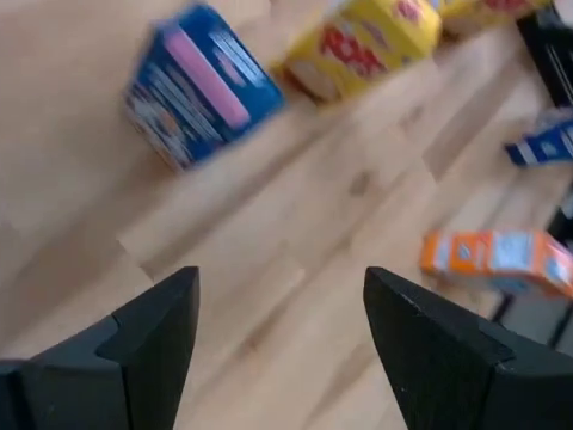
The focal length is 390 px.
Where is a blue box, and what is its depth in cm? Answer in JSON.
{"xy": [203, 94], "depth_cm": 20.2}
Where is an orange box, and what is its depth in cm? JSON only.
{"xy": [518, 262], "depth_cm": 34.1}
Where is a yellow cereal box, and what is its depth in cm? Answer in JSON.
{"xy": [377, 34], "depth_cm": 28.5}
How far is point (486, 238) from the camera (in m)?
0.38
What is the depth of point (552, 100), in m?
0.60
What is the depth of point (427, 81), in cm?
46.6
